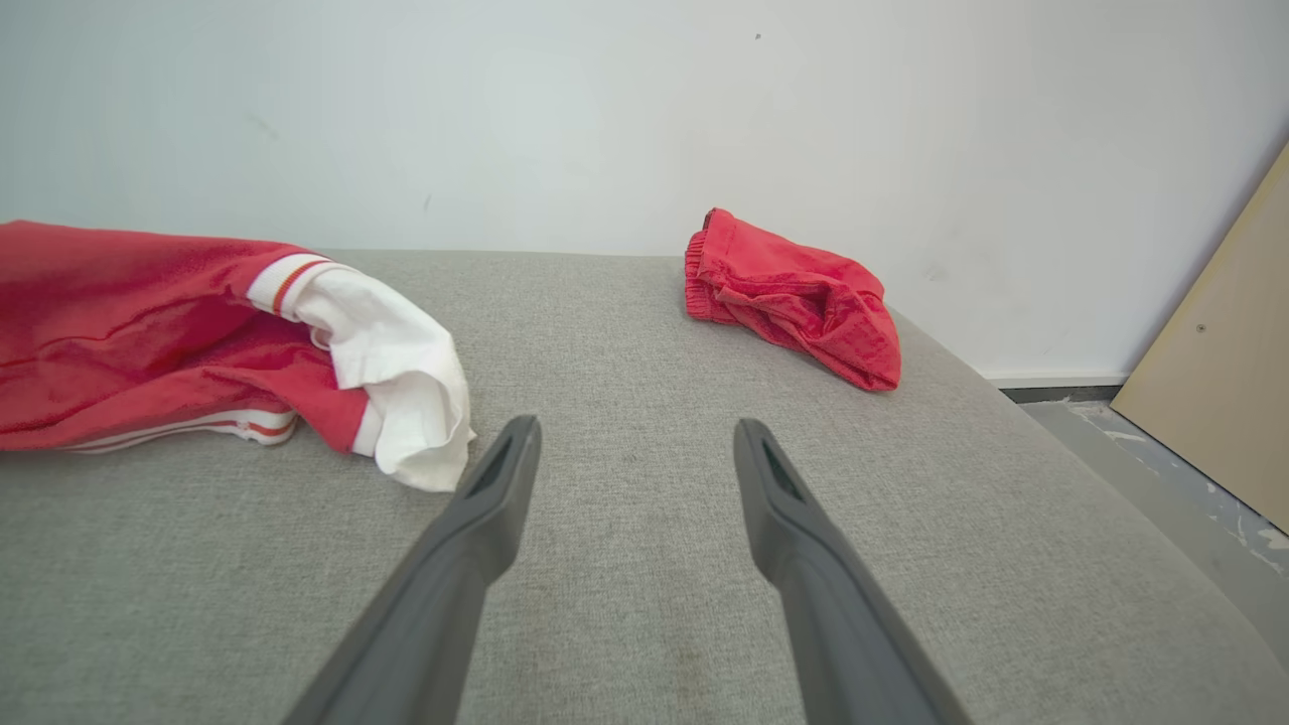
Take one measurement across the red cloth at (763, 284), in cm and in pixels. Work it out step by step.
Actual size ≈ 15.0 cm
Edges: (686, 253), (897, 340)
Size in pixels = √((897 − 686)² + (340 − 253)²) = 228 px
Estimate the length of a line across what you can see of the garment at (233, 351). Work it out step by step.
Actual size ≈ 8.1 cm
Edges: (226, 431), (244, 240)
Size in pixels = √((244 − 226)² + (431 − 240)²) = 192 px
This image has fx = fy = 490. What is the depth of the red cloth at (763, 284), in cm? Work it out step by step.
Distance from the camera = focal length × actual size ÷ size in pixels = 490 × 15.0 ÷ 228 = 32.2 cm
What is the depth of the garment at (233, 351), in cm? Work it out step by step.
Distance from the camera = focal length × actual size ÷ size in pixels = 490 × 8.1 ÷ 192 = 20.7 cm
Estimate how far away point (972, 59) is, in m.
0.593
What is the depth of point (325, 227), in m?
0.585
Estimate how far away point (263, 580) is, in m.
0.167
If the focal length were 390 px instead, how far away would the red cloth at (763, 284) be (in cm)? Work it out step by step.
Distance from the camera = focal length × actual size ÷ size in pixels = 390 × 15.0 ÷ 228 = 25.7 cm
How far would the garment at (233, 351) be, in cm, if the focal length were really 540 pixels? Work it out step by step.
Distance from the camera = focal length × actual size ÷ size in pixels = 540 × 8.1 ÷ 192 = 22.8 cm
